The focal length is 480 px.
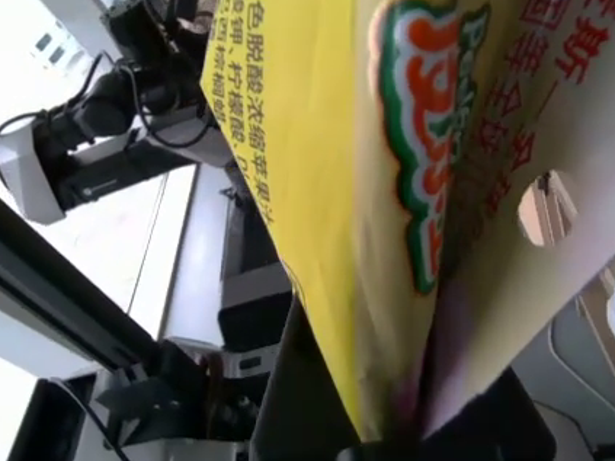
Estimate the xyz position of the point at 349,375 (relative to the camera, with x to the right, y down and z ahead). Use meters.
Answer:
(0.006, 0.021, 0.067)

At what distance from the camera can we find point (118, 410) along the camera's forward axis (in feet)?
1.472

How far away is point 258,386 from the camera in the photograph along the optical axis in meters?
0.495

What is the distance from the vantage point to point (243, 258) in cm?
64.2

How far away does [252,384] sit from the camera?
1.626 feet

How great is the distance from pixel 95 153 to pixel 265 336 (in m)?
0.327

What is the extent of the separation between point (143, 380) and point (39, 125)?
15.11 inches

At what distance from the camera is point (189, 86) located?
564 millimetres

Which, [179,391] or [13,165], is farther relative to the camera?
[13,165]

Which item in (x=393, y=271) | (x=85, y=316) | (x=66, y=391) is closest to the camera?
(x=393, y=271)

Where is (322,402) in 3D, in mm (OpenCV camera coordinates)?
(2, 27, 74)

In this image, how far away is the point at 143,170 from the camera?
634 mm

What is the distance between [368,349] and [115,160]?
62.7cm

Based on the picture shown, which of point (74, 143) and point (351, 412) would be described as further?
point (74, 143)

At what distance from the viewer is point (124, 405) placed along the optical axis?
1.447 feet

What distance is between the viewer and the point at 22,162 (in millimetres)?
611

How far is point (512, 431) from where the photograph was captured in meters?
0.068

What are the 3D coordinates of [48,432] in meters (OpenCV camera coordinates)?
(-0.267, 0.209, 0.492)

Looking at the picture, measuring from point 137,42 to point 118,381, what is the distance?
1.196ft

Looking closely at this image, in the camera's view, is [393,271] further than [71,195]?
No

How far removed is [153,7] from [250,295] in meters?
0.349

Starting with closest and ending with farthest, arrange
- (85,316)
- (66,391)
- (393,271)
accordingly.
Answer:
(393,271) < (85,316) < (66,391)
